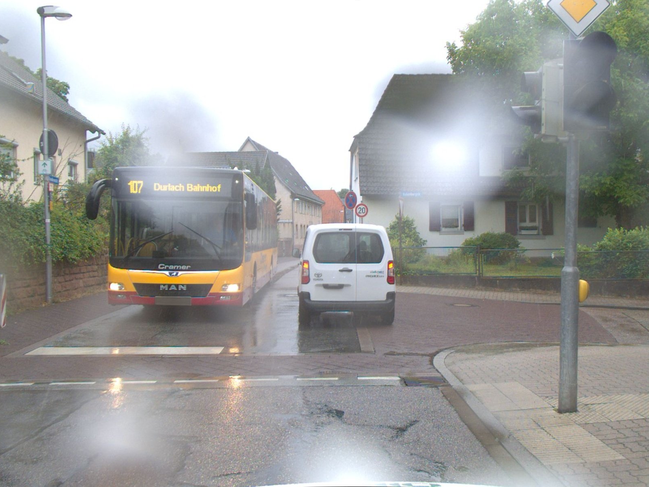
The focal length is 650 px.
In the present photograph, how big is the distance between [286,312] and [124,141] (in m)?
28.8

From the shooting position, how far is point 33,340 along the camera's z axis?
34.3 feet

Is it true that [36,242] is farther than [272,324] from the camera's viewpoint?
Yes

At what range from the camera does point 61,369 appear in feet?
28.0

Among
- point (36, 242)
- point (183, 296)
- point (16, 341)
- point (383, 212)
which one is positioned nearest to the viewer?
point (16, 341)

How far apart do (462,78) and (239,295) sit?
7397 millimetres

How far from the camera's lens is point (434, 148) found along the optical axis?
31.3 meters

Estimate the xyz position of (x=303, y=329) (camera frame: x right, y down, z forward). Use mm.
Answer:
(-361, 1432, 11520)

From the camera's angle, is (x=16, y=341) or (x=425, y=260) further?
(x=425, y=260)

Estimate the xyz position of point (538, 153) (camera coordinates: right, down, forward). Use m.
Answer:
(7.78, -3.13, 23.51)

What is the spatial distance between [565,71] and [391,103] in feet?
91.3

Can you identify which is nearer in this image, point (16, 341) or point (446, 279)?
point (16, 341)

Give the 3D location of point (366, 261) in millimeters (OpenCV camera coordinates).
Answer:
(752, 307, 11632)

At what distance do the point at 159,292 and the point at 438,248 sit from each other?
19190 mm

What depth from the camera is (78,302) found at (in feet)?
51.0

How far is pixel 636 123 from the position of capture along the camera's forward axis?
22.1 meters

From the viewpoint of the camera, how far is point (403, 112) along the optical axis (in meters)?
32.6

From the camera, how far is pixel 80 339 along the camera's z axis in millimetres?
10609

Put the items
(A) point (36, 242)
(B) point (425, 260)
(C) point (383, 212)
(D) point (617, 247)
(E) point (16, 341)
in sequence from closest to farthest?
(E) point (16, 341)
(A) point (36, 242)
(D) point (617, 247)
(B) point (425, 260)
(C) point (383, 212)

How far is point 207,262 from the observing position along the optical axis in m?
12.4

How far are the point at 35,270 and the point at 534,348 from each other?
419 inches

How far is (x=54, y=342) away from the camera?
1038 centimetres

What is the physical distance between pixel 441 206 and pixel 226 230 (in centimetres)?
1790
